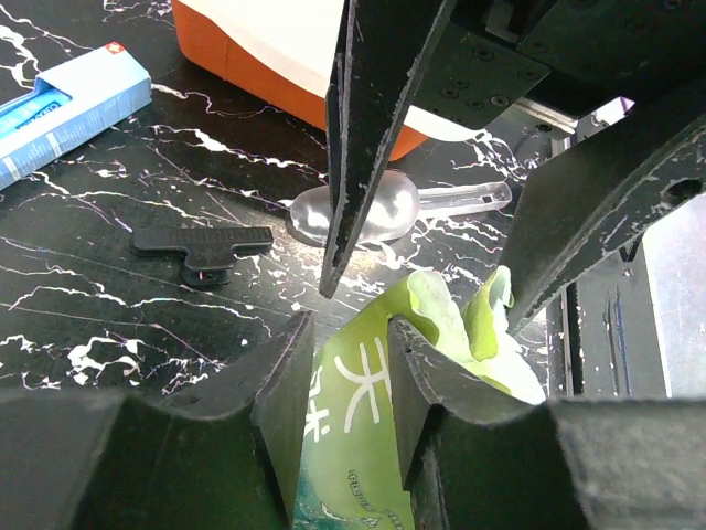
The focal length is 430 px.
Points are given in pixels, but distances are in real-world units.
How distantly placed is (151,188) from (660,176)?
12.67 inches

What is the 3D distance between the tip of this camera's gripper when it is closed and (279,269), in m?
0.205

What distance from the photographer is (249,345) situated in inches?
12.46

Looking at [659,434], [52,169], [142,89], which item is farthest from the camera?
[142,89]

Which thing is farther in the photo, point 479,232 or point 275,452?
point 479,232

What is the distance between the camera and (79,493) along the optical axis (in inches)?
1.36

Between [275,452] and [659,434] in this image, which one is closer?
[659,434]

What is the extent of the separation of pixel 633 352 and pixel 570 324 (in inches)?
3.31

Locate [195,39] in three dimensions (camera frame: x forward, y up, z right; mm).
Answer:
(339, 183, -126)

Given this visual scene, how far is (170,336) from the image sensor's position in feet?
0.976

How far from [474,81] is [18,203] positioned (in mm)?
307

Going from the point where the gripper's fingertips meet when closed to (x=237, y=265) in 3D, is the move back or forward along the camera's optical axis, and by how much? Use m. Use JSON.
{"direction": "forward", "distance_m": 0.184}

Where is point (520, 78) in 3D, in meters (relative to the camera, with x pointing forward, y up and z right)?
(0.128, 0.057, 0.050)

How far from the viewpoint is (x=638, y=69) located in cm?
10.8

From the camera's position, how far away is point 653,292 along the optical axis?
1.699 feet

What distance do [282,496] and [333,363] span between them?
0.068 metres

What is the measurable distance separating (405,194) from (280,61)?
0.150 meters

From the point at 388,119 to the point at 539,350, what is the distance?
0.378m

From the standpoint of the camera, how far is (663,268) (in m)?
0.543

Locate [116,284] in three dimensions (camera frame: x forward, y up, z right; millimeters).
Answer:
(295, -11, -165)

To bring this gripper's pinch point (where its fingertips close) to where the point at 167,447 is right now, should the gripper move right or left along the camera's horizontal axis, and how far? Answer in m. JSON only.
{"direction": "left", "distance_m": 0.018}

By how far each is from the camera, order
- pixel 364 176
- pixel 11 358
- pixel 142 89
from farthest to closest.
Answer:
pixel 142 89, pixel 11 358, pixel 364 176

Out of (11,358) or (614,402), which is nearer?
(614,402)

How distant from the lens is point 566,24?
4.04 inches

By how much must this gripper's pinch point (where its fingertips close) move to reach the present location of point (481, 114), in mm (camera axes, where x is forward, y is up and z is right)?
(4, 75, 47)

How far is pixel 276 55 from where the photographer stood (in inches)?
11.11

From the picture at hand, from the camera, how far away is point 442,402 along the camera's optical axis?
0.077m
